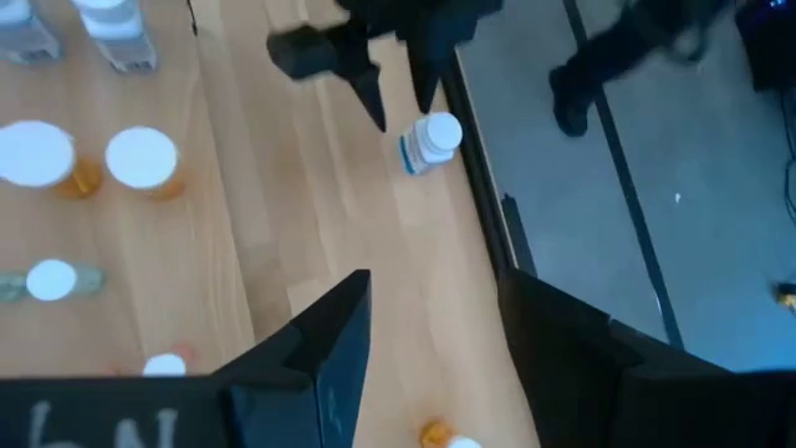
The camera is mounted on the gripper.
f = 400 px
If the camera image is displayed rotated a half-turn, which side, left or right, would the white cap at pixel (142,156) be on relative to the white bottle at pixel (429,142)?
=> right
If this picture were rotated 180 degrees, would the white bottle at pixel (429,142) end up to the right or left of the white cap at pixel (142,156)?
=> left
